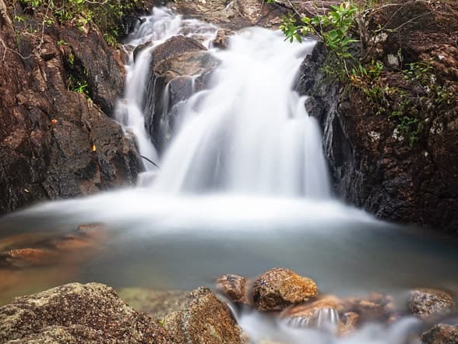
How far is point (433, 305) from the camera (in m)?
3.281
